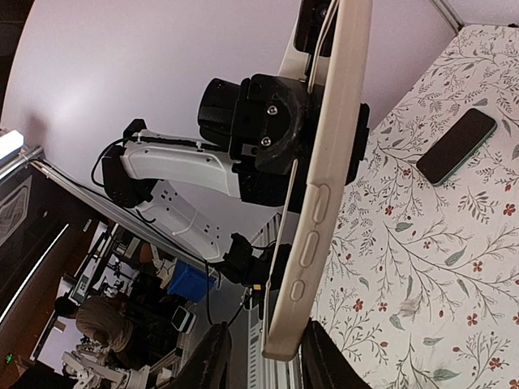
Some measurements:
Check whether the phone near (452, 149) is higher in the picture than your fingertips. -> Yes.
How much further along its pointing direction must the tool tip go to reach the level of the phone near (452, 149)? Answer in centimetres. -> The phone near (452, 149): 28.0 cm.
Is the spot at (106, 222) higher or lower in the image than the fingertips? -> The spot at (106, 222) is higher in the image.
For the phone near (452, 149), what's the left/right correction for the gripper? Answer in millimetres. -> Roughly 294 mm to the right for the phone near (452, 149).
